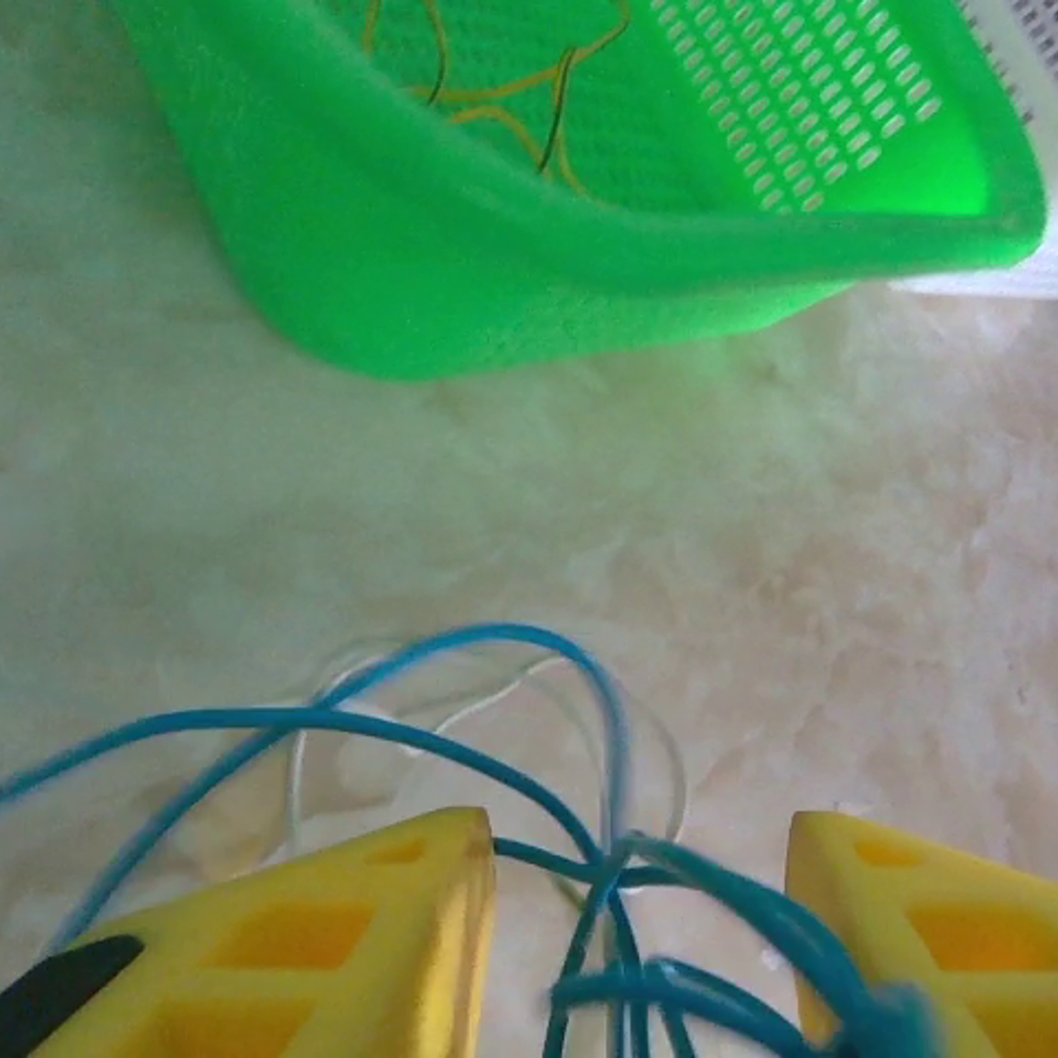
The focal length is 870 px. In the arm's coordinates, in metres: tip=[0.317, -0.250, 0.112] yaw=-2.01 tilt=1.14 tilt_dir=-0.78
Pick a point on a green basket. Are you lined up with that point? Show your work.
Green basket: pixel (450, 186)
Going straight down, the gripper lands at: (336, 945)
Offset right in the picture ≈ -0.035 m, ignoring height (the point only appears right of the landing spot because of the viewpoint)
Offset up in the picture ≈ 0.082 m
Picture right, in the arm's axes = (cos(yaw), sin(yaw)) = (cos(-2.01), sin(-2.01)) = (-0.425, -0.905)
Picture up, in the arm's axes = (-sin(yaw), cos(yaw)) = (0.905, -0.425)
Move = offset right × picture right + offset up × picture up = -0.035 × (-0.425, -0.905) + 0.082 × (0.905, -0.425) = (0.089, -0.003) m
Goal = tip + move = (0.317, -0.250) + (0.089, -0.003) = (0.406, -0.253) m
Distance to move = √(0.089² + (-0.003)²) = 0.089 m
Lined up (within 0.02 m)? 0.089 ≥ 0.02, so no
